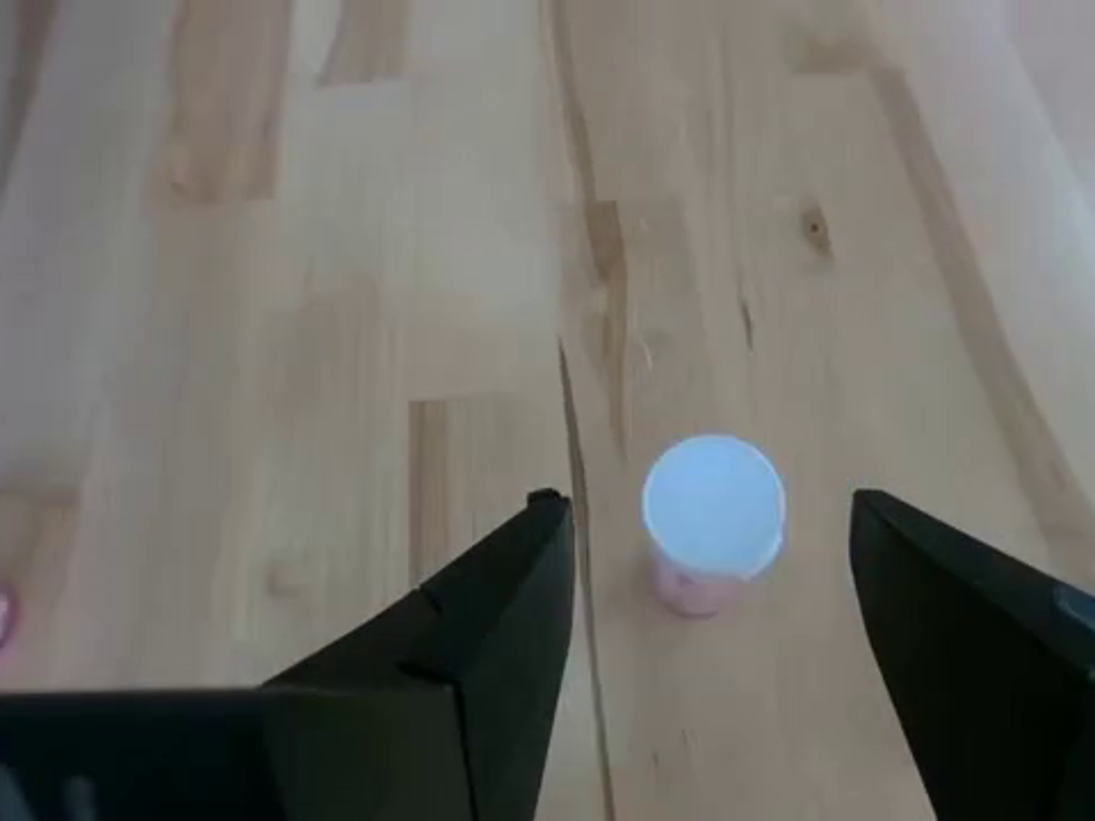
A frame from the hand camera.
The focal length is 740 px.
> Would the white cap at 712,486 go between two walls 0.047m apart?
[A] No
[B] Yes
B
